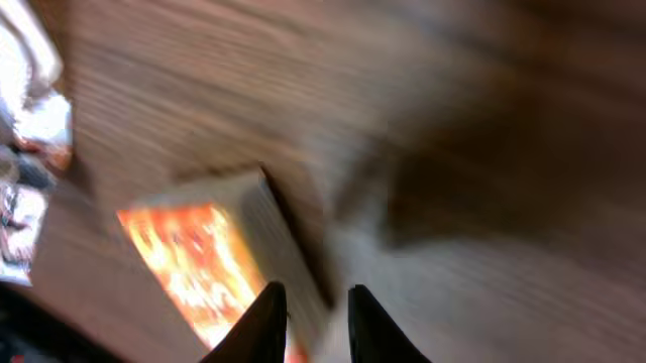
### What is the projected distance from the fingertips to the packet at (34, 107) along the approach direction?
~5.4 cm.

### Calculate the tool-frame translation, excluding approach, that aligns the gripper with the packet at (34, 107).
Left by 11.1 cm / up by 4.4 cm.

